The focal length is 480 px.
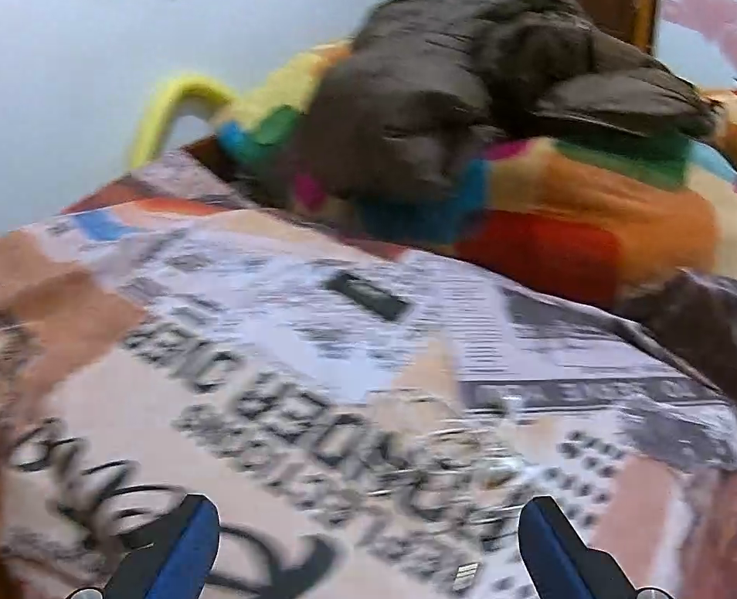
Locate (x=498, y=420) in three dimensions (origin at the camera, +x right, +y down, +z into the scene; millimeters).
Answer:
(81, 73, 281)

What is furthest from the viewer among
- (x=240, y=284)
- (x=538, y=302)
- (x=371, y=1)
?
(x=371, y=1)

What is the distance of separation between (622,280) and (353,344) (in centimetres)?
25.7

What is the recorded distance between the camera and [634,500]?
22.7cm

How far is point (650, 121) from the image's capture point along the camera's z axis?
0.418 metres

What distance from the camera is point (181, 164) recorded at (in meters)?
0.743

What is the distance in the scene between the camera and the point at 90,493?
25.2 cm

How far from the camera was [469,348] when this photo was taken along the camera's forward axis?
33.1 cm

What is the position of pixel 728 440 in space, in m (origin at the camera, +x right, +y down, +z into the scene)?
(0.256, 0.087, 0.256)

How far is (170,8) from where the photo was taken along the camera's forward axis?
112.1 centimetres

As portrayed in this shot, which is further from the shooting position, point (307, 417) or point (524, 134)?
point (524, 134)

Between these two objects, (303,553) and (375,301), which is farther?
(375,301)

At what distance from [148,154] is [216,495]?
48.04 inches

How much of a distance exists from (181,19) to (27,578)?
1429mm

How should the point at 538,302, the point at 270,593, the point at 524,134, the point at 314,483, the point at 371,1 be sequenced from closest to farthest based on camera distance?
the point at 270,593
the point at 314,483
the point at 538,302
the point at 524,134
the point at 371,1

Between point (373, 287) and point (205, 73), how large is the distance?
4.175 ft

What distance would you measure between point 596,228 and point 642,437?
22.5 cm

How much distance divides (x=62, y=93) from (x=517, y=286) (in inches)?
47.80

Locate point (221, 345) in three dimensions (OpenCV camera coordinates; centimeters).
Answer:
(-11.1, 3.3, 34.8)

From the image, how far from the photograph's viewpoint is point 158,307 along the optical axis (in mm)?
400

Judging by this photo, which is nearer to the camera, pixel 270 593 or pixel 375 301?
pixel 270 593

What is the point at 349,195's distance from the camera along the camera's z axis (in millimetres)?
503

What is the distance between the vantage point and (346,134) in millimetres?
438
